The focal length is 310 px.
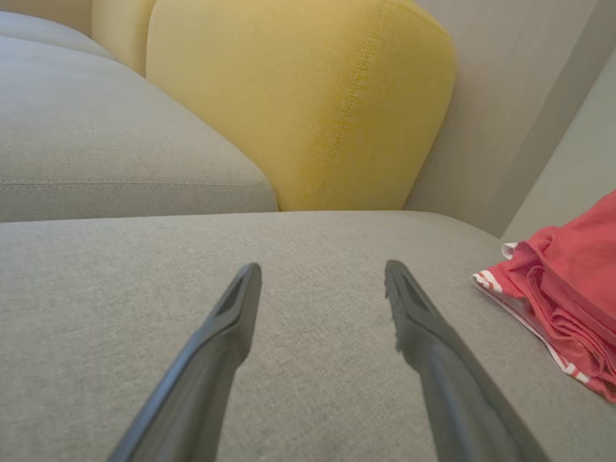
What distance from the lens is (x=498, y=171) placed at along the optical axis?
1.995 ft

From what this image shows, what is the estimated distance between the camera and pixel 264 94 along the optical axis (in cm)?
63.6

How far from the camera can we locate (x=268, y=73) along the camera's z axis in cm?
62.2

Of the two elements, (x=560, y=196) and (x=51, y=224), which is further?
(x=560, y=196)

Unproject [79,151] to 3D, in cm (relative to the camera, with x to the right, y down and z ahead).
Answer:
(-28.3, -9.9, 39.7)

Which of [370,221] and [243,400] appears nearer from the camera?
[243,400]

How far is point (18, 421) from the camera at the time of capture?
106 millimetres

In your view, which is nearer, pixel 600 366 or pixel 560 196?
pixel 600 366

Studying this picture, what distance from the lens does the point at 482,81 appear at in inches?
24.11

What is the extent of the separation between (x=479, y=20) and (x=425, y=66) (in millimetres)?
207

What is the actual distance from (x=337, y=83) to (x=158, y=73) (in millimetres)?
876

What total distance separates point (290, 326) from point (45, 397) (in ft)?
0.369

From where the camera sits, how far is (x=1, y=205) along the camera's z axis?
323 mm

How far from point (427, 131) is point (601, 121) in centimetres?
40.3

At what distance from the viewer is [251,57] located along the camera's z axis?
0.661m

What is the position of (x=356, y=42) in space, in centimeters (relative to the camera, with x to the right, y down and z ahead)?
(7.4, -28.7, 48.3)

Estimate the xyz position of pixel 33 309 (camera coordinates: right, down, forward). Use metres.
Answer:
(-0.133, 0.038, 0.150)

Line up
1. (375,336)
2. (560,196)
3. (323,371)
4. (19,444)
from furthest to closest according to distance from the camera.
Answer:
(560,196) → (375,336) → (323,371) → (19,444)

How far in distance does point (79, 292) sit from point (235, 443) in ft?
0.385

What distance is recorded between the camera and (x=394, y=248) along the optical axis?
33.4 cm

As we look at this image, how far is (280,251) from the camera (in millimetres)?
264

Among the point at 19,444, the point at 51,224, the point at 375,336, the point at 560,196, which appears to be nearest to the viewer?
the point at 19,444

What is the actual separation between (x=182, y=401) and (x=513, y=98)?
0.719 m
